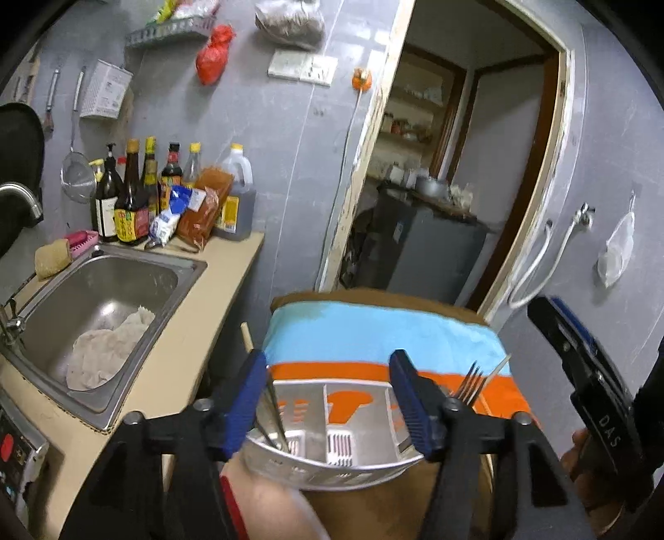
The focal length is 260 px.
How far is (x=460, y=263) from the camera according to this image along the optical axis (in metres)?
1.263

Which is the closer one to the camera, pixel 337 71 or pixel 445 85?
pixel 337 71

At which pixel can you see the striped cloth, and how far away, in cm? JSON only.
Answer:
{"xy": [373, 336], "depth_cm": 43.5}

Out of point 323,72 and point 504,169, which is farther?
point 504,169

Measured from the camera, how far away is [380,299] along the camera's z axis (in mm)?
544

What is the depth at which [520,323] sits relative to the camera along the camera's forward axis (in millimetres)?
872

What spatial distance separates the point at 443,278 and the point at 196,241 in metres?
1.209

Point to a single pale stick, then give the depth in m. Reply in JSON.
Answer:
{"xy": [496, 367], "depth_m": 0.420}

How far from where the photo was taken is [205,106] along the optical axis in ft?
1.697

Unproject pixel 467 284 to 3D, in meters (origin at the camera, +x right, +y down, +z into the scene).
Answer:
(0.810, -0.029, 1.332)

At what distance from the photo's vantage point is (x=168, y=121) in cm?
52.1

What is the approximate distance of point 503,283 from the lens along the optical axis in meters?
0.878

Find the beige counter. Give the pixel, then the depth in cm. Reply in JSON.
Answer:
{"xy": [199, 299], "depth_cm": 42.4}

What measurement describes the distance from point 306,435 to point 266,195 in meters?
0.626

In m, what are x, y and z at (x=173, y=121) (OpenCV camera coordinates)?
(-0.453, -0.492, 0.523)

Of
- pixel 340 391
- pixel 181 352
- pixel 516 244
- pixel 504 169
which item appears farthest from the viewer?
pixel 504 169

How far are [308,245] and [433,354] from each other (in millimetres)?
490

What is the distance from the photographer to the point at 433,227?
1.122 metres

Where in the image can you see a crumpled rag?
(111, 349)

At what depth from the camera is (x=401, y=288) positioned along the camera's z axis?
1.312 m

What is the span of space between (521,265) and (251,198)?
1.023 m
